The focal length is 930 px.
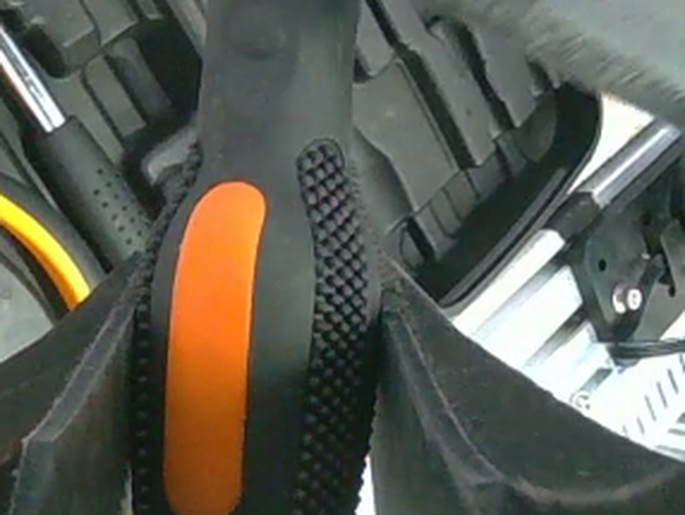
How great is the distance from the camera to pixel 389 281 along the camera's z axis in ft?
0.432

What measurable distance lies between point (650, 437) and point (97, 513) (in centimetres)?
42.4

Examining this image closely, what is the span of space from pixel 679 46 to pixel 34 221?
19.4cm

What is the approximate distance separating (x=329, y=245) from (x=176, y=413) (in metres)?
0.026

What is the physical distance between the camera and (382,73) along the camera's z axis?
334mm

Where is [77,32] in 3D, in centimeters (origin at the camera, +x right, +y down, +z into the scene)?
(-7.6, -6.4, 25.7)

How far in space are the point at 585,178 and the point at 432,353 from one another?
0.354 meters

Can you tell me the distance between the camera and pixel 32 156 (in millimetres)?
264

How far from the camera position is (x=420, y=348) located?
0.348 feet

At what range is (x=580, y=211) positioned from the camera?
428 millimetres

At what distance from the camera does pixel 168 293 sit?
11.0cm

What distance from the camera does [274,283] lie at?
10.7 cm

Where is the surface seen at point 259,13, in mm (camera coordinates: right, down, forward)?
(-10, -30, 112)

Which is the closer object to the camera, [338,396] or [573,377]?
[338,396]

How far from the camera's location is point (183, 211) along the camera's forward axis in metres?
0.112

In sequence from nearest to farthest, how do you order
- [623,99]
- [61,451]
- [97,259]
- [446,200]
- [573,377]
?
1. [61,451]
2. [623,99]
3. [97,259]
4. [446,200]
5. [573,377]

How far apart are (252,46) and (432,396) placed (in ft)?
0.159

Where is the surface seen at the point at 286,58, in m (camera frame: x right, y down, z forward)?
(-0.007, -0.024, 0.113)

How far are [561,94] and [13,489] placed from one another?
359mm

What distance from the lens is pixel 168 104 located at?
0.970 ft

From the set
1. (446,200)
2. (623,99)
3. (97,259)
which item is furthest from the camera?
(446,200)

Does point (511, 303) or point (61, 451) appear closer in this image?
point (61, 451)

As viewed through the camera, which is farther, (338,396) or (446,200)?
(446,200)
